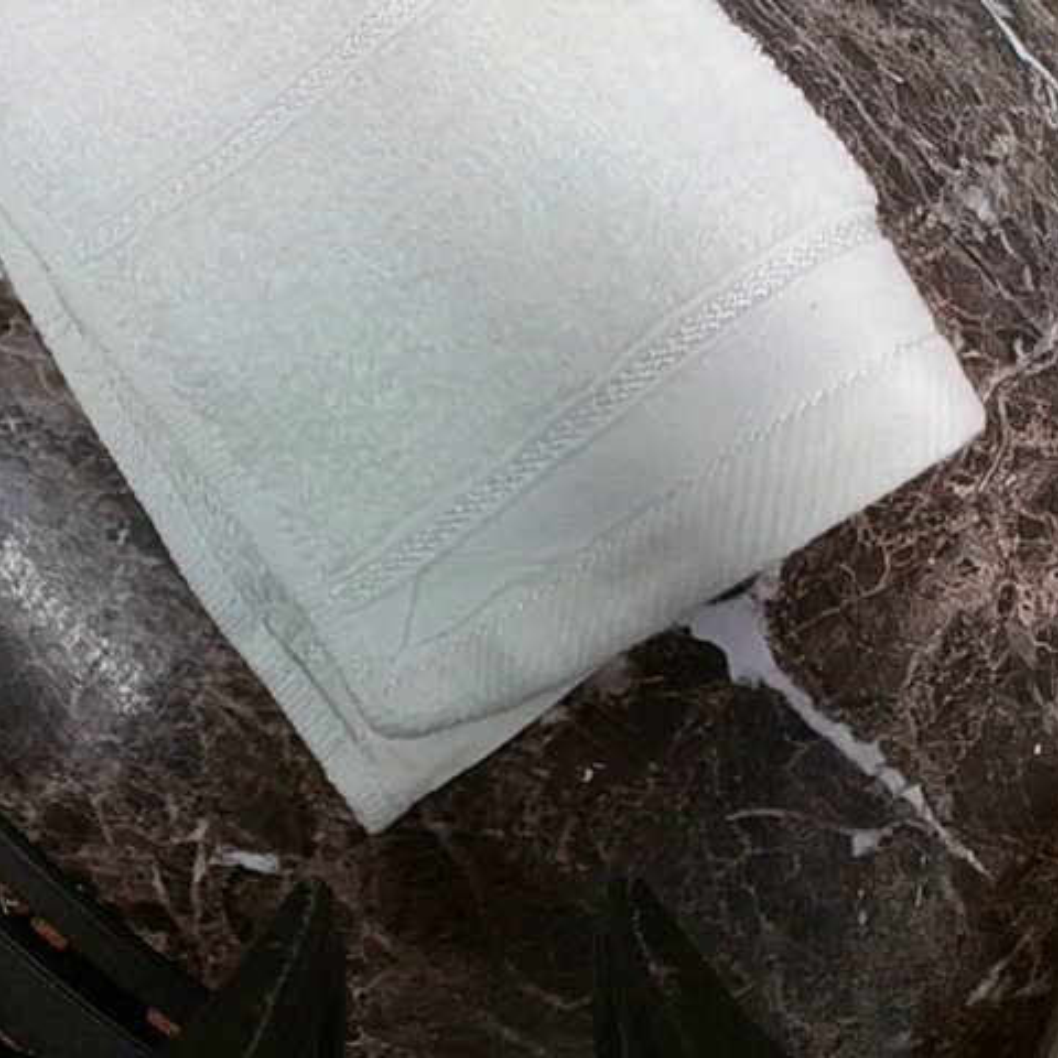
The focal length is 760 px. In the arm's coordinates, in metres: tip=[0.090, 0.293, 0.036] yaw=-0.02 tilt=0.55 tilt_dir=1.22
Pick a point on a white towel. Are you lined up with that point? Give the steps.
White towel: pixel (479, 329)
Spot straight below the gripper: (438, 849)
Offset right in the picture ≈ 0.003 m
Offset up in the picture ≈ 0.081 m
Picture right, in the arm's axes = (cos(yaw), sin(yaw)) = (cos(-0.02), sin(-0.02)) = (1.000, -0.020)
Picture up, in the arm's axes = (-sin(yaw), cos(yaw)) = (0.020, 1.000)
Move = offset right × picture right + offset up × picture up = 0.003 × (1.000, -0.020) + 0.081 × (0.020, 1.000) = (0.005, 0.081) m
Target = tip + move = (0.090, 0.293) + (0.005, 0.081) = (0.095, 0.374) m
Distance to move = √(0.005² + 0.081²) = 0.081 m
Lined up (within 0.02 m)? 0.081 ≥ 0.02, so no
